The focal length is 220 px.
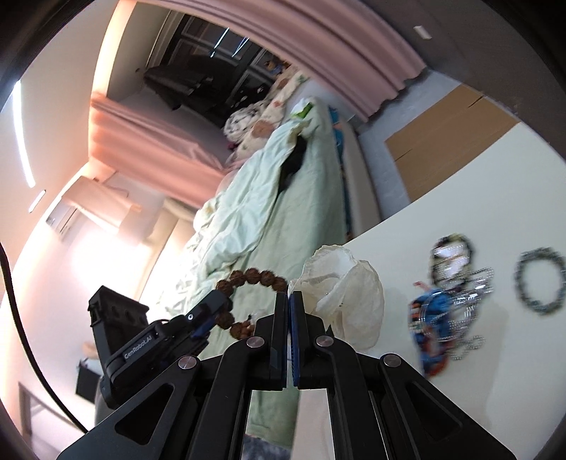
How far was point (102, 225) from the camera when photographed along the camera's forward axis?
1.710 meters

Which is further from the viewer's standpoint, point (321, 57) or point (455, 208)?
point (321, 57)

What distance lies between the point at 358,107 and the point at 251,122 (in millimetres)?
973

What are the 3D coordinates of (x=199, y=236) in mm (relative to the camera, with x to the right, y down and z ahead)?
(-641, -48, 1524)

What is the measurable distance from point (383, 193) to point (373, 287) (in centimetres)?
99.0

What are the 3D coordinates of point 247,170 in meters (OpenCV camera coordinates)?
(-0.242, -0.457, 1.298)

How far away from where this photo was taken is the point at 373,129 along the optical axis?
1.310m

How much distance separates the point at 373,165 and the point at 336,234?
0.857 metres

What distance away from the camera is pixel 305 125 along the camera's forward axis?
78.5 centimetres

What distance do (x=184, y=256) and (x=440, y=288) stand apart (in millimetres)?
1583

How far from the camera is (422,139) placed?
0.861 meters

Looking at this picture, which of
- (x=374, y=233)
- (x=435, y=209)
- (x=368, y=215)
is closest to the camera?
(x=435, y=209)

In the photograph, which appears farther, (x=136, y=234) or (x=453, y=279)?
(x=136, y=234)

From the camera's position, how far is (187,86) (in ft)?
5.113

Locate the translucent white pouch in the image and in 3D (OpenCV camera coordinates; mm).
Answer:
(343,287), at (35, 27, 129)

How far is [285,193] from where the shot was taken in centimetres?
76.5

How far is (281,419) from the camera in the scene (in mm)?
268

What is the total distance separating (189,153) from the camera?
1747 mm
